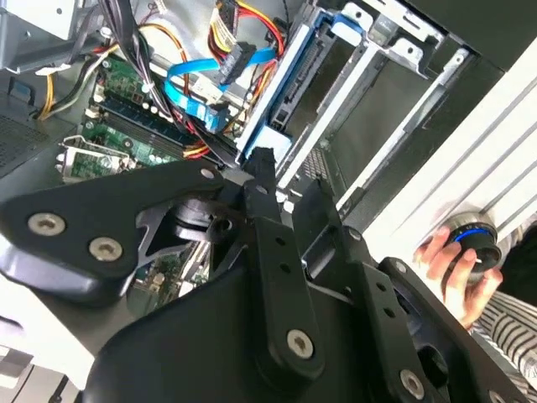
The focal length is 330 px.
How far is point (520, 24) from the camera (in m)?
0.164
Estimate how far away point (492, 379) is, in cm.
8.2
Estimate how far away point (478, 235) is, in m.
0.410
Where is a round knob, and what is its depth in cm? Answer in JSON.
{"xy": [471, 239], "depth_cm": 40.8}
